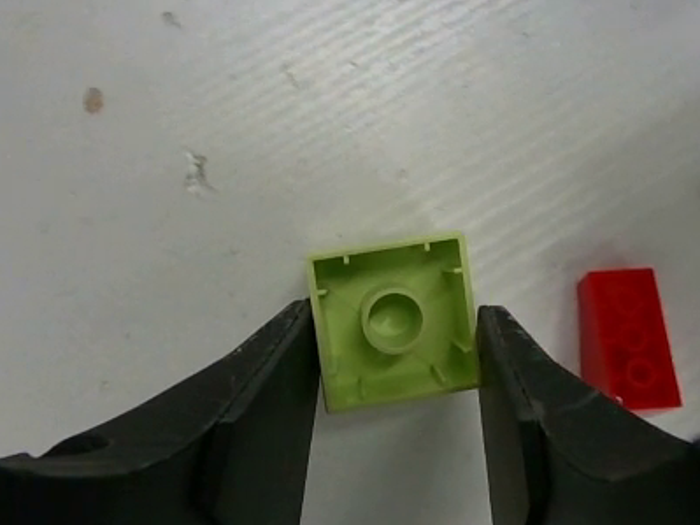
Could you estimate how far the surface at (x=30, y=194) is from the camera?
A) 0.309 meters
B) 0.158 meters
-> B
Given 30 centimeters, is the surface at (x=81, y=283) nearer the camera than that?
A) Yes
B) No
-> A
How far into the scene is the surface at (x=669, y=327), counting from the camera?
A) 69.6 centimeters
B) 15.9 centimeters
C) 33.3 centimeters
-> B
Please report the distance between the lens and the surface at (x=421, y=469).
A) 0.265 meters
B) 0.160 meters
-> B
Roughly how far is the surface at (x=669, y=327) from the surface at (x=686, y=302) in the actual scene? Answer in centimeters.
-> 0.8 centimeters.
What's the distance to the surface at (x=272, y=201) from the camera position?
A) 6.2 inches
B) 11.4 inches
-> A
